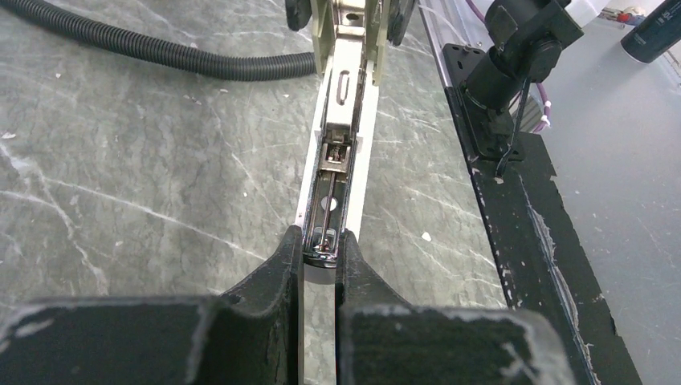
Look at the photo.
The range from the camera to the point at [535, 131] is 46.8 cm.
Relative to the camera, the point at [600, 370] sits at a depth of 32.1 cm.
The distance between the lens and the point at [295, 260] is 10.6 cm.
